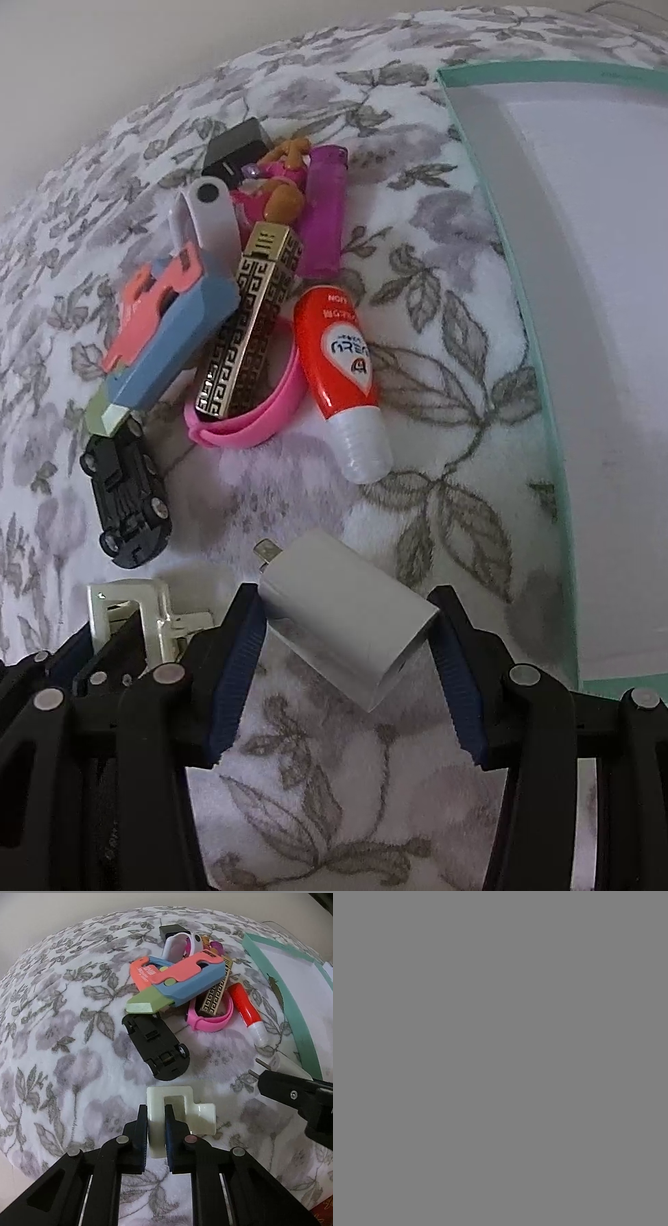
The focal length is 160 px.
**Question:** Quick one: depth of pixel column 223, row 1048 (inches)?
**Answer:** 6.0 inches

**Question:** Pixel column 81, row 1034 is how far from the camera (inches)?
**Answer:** 6.5 inches

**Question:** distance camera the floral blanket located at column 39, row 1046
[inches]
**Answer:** 6.5 inches

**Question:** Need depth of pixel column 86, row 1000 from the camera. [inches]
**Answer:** 7.2 inches

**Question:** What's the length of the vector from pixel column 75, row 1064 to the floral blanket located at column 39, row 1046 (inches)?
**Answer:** 3.1 inches

